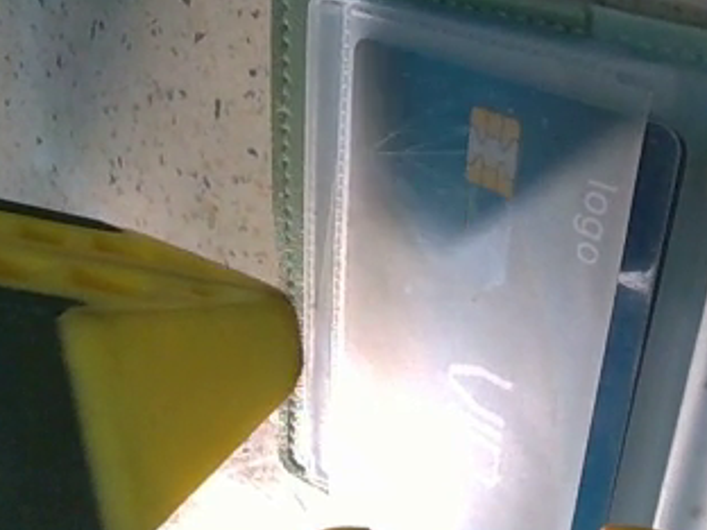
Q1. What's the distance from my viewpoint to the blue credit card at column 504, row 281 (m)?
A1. 0.123 m

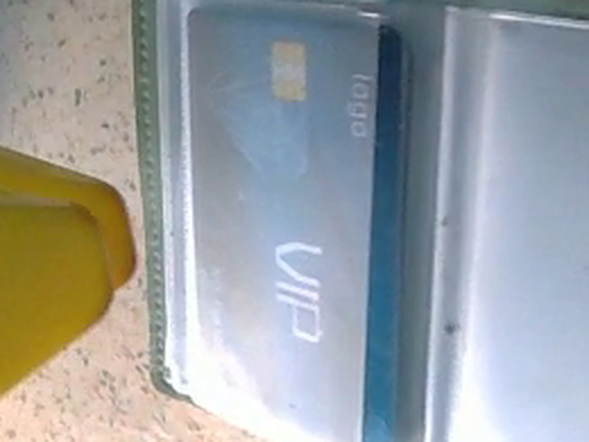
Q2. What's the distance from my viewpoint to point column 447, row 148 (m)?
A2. 0.150 m

